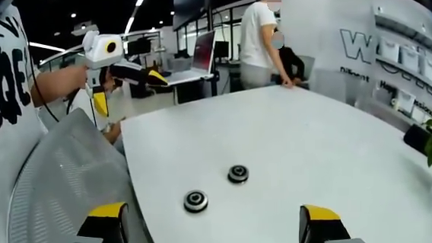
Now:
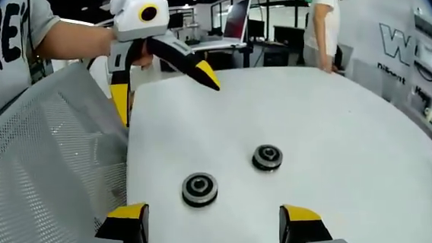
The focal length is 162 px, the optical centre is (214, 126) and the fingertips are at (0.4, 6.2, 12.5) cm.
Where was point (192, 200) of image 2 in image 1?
[191, 208]
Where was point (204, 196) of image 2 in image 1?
[199, 205]
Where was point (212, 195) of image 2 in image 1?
[205, 204]
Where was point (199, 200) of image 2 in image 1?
[196, 208]
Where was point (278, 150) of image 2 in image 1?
[245, 167]
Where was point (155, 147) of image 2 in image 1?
[149, 171]
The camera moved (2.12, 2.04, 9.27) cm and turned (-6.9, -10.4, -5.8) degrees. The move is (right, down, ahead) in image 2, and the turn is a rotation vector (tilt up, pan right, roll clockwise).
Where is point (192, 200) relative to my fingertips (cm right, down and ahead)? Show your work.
Match in image 1: (191, 208)
Lens distortion: too large to triangulate
Depth ≈ 16.2 cm
Right of the camera ≈ -2.5 cm
Down from the camera ≈ 8.1 cm
Offset = (right, down, depth) - fingertips = (-2.5, 8.1, 16.2) - (0.4, 6.2, 12.5) = (-2.9, 1.9, 3.7) cm
Would the fingertips close on that exact spot? no
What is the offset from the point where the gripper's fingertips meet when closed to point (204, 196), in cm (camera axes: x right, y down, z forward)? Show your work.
Match in image 1: (199, 205)
Lens distortion: too large to triangulate
Depth ≈ 16.4 cm
Right of the camera ≈ -1.1 cm
Down from the camera ≈ 7.6 cm
Offset = (right, down, depth) - fingertips = (-1.1, 7.6, 16.4) - (0.4, 6.2, 12.5) = (-1.5, 1.4, 3.9) cm
Would the fingertips close on that exact spot? no
